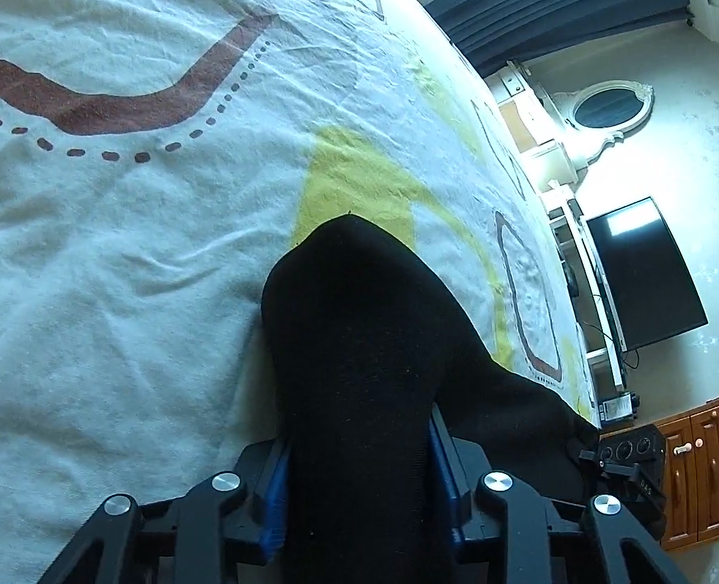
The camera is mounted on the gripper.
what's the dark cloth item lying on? It's lying on a light patterned sheet.
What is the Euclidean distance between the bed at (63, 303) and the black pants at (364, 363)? Approximately 8.6 cm.
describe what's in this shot Gripper jaws are around a black piece of clothing on a patterned bed sheet, with a dark screen, white furniture, a round mirror and brown cabinet doors off to the right.
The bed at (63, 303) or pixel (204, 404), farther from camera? My answer is pixel (204, 404).
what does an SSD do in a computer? It stores files and programs on flash memory, even with the power off.
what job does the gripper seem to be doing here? Handling or folding a garment
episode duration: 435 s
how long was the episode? The episode lasted 435 s.
